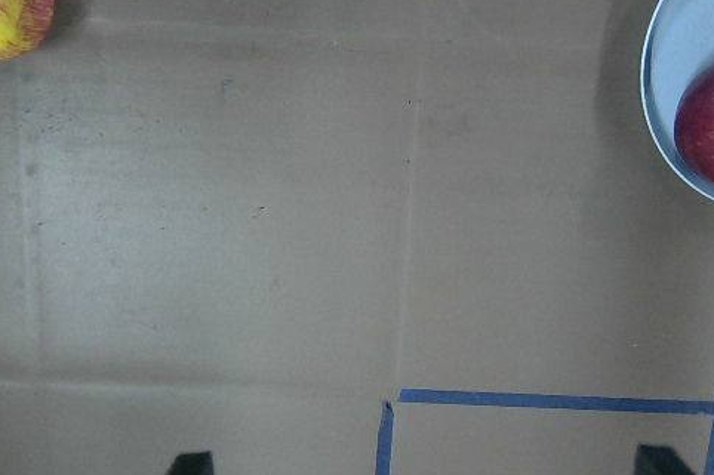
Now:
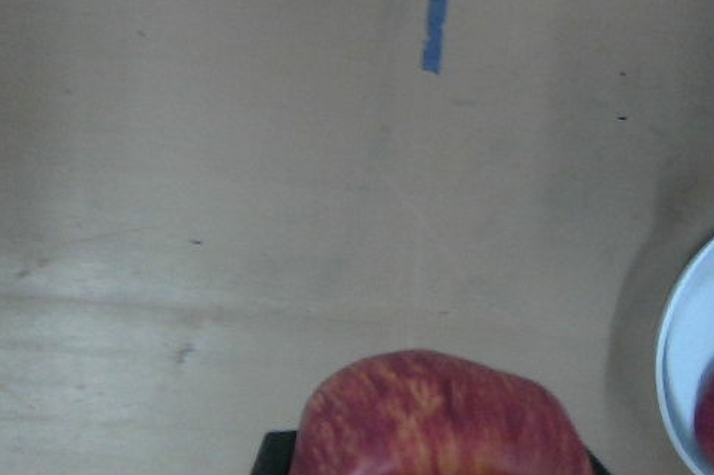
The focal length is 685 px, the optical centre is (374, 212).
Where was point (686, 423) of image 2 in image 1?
[667, 129]
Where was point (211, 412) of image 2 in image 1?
[252, 136]
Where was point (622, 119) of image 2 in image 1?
out of view
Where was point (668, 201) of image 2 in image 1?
out of view
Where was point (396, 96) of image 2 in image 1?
out of view
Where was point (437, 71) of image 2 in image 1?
out of view
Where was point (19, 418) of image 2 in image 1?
[89, 144]
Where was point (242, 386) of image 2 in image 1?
[278, 113]
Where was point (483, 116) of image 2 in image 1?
out of view
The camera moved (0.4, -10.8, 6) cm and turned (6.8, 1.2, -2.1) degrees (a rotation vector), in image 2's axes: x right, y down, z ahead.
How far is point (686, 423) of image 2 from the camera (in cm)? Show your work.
Match in image 1: (667, 129)
Lens distortion: small
Corrected for the turn = (667, 129) rotated by (-6.8, -1.2, 2.1) degrees = (650, 221)
Disparity in y = 221 - 423 = -202 px
Pixels from centre = 221 - 212 = 9 px
Depth = (focal length · move down - pixels from centre · move ahead) / disparity = (685 · (-10.8) - 9 · 6) / (-202) = (-7398 - 54) / (-202) = -7452 / (-202) = 36.9 cm
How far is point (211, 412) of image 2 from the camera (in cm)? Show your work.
Match in image 1: (252, 136)
Lens distortion: small
Corrected for the turn = (252, 136) rotated by (-6.8, -1.2, 2.1) degrees = (239, 213)
Disparity in y = 213 - 412 = -199 px
Pixels from centre = 213 - 212 = 1 px
Depth = (focal length · move down - pixels from centre · move ahead) / disparity = (685 · (-10.8) - 1 · 6) / (-199) = (-7398 - 6) / (-199) = -7404 / (-199) = 37.2 cm
